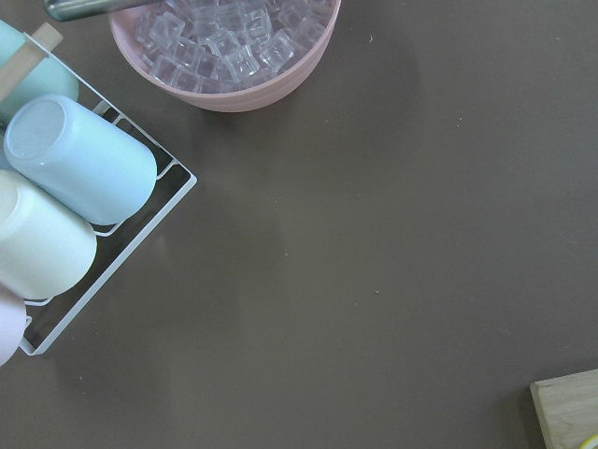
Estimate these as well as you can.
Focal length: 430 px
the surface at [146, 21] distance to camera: 38.7 cm
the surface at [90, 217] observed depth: 33.1 cm
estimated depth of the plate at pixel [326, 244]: Plate not visible
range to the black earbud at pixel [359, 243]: No black earbud in view
